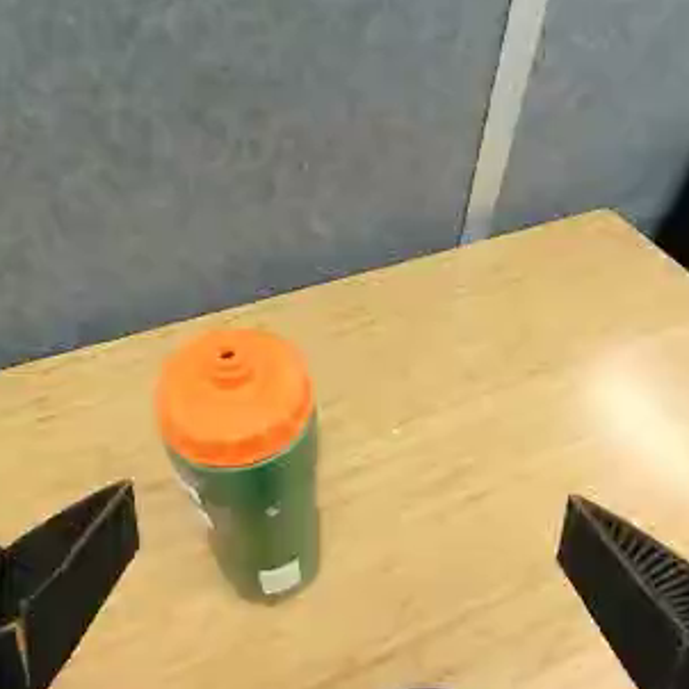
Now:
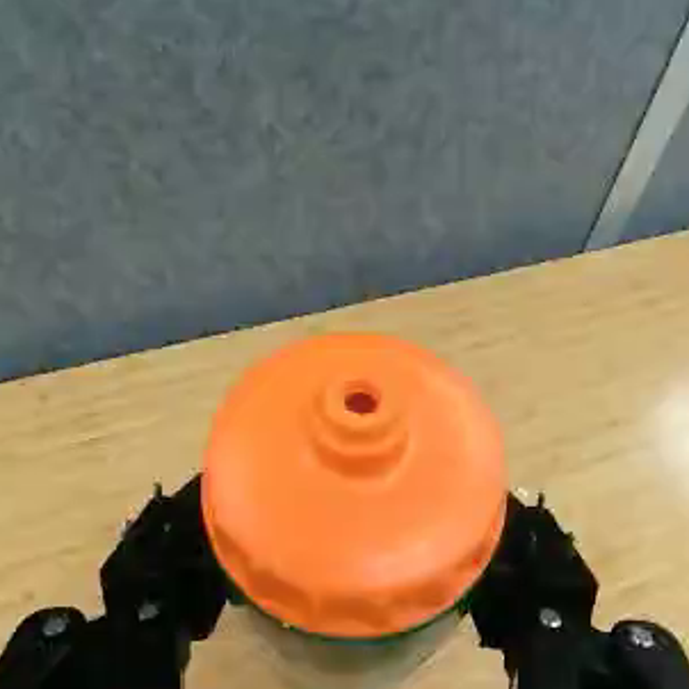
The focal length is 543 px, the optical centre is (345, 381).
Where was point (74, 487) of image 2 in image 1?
[28, 454]
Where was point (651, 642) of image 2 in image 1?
on the gripper
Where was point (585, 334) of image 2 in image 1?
[450, 310]
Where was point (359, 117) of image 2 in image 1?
[244, 146]
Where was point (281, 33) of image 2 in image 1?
[171, 86]
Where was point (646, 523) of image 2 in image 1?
[489, 447]
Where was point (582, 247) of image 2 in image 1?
[457, 242]
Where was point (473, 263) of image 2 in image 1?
[364, 260]
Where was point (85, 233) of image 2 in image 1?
[27, 249]
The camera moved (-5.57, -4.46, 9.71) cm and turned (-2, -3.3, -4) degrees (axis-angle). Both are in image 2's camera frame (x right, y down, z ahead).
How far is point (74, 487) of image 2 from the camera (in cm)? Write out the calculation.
Same point in image 1: (28, 454)
Lens distortion: small
Without the rotation = (28, 454) rotated by (2, 3.3, 4) degrees = (66, 412)
Disparity in y = 412 - 487 = -75 px
Pixels from centre = 412 - 381 = 31 px
Depth = (focal length × move down - pixels from centre × move ahead) / disparity = (543 × (-4.46) - 31 × 9.71) / (-75) = (-2421.78 - 301.01) / (-75) = -2722.79 / (-75) = 36.3 cm
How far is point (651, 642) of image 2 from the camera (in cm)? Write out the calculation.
Same point in image 1: it moves with the camera, so can't triangulate
Depth by eye ≈ 11.6 cm
